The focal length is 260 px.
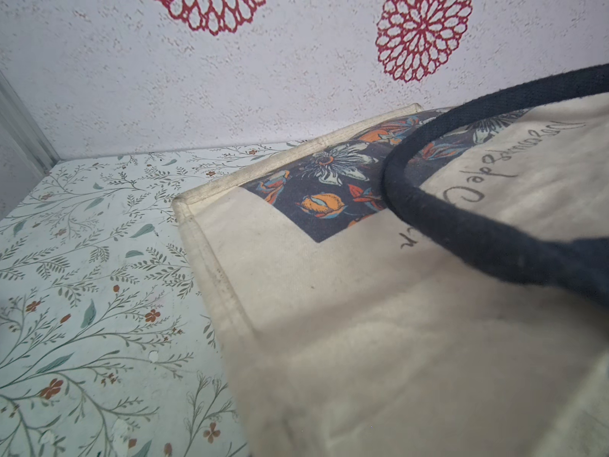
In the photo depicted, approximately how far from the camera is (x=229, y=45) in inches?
17.18

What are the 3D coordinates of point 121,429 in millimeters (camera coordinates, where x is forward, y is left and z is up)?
(205, 145, -150)

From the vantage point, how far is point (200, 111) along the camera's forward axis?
19.69 inches

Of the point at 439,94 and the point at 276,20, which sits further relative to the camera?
the point at 439,94

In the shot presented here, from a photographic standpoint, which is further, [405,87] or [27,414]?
[405,87]

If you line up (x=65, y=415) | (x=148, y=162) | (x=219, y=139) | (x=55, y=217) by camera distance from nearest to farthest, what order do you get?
1. (x=65, y=415)
2. (x=55, y=217)
3. (x=148, y=162)
4. (x=219, y=139)

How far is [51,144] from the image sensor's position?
1.657 feet

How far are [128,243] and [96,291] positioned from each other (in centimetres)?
6.7

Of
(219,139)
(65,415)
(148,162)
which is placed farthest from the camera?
(219,139)

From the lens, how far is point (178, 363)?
0.237 m

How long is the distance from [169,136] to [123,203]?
188mm

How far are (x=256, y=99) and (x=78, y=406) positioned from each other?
479 mm

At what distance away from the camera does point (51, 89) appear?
17.61 inches

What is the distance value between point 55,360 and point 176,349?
11.3 centimetres

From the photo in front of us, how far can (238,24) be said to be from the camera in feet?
1.375

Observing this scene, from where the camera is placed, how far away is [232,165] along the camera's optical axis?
45.9cm

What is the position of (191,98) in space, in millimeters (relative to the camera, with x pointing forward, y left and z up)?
(482, 213, 231)

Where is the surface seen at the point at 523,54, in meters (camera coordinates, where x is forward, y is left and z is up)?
(0.491, -0.425, 0.316)

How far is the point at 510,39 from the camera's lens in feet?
1.551

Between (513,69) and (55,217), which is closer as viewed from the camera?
(55,217)

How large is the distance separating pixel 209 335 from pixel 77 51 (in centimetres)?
49.3

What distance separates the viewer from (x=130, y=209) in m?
0.387

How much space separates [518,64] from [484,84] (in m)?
0.063
